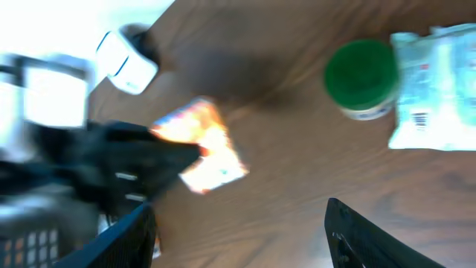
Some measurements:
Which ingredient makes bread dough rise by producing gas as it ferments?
Yeast
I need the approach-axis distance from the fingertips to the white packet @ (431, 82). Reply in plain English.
The axial distance from the jaws to the white packet @ (431, 82) is 17.0 centimeters.
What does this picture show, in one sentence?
A blurry close-up view of a brown surface with a round green-topped object, some packets and dark gripper parts in view.
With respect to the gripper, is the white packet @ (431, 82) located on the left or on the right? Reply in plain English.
To reach the white packet @ (431, 82), the hand has to go right.
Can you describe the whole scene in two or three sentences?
A camera looks down at a brown surface holding a round object with a green top, a pale blue and white packet, and an orange and white packet. Black gripper parts reach in from the left and the bottom edge, and a blurry white object sits near the upper left. Much of the left side is out of focus.
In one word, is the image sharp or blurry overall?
Blurry
